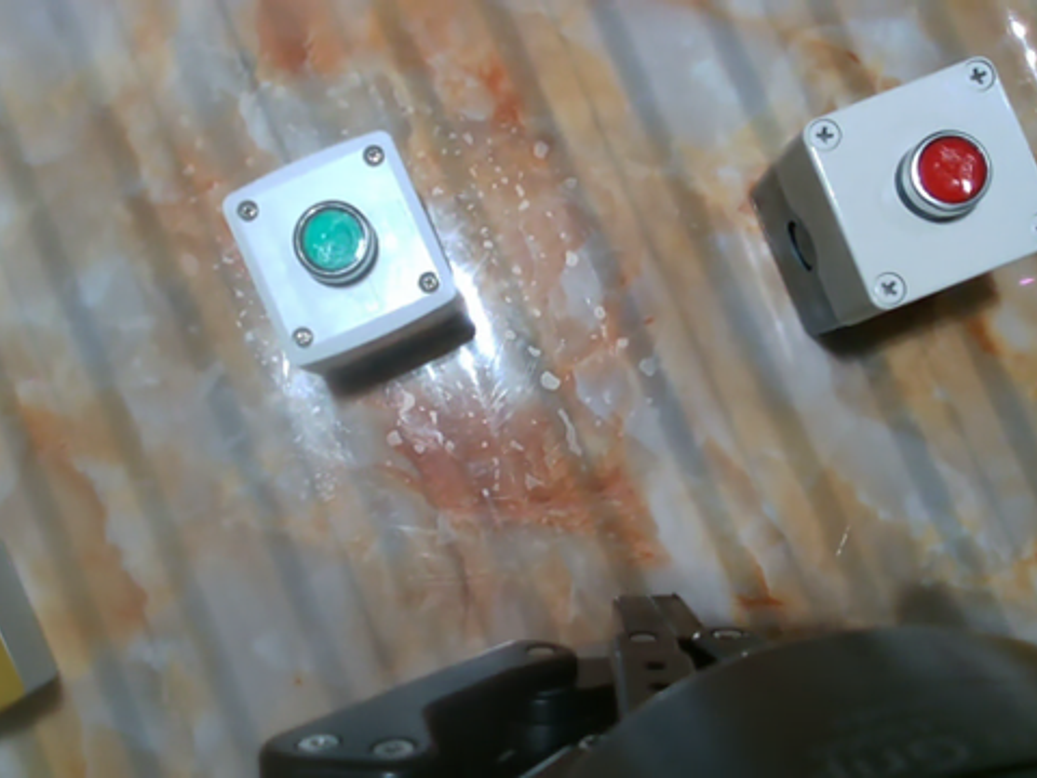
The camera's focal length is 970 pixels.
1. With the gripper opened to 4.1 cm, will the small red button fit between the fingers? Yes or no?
yes
